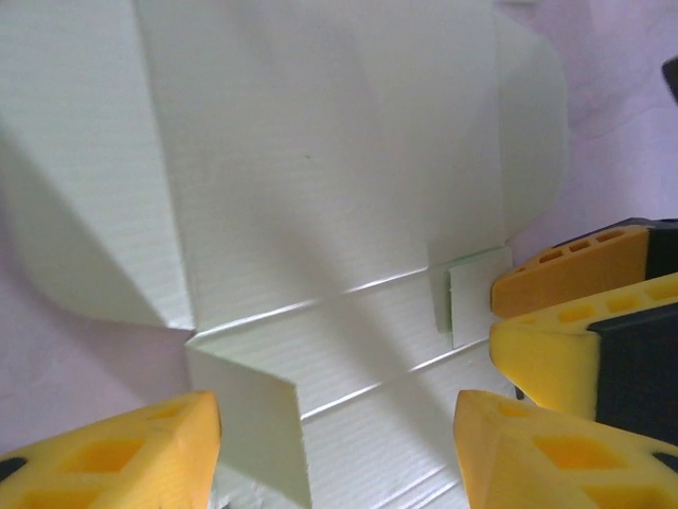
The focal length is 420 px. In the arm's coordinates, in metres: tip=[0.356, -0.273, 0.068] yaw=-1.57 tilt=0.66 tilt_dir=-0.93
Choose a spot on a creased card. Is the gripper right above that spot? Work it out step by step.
Creased card: at (319, 191)
Where the gripper would land: (256, 357)
Offset right in the picture ≈ 0.023 m
Offset up in the picture ≈ 0.053 m
Picture right, in the arm's axes = (cos(yaw), sin(yaw)) = (cos(-1.57), sin(-1.57)) = (0.001, -1.000)
Picture up, in the arm's axes = (-sin(yaw), cos(yaw)) = (1.000, 0.001)
Move = offset right × picture right + offset up × picture up = 0.023 × (0.001, -1.000) + 0.053 × (1.000, 0.001) = (0.053, -0.023) m
Goal = tip + move = (0.356, -0.273) + (0.053, -0.023) = (0.409, -0.296) m
Length of the move = √(0.053² + (-0.023)²) = 0.058 m
Lined up (within 0.02 m)? 0.058 ≥ 0.02, so no
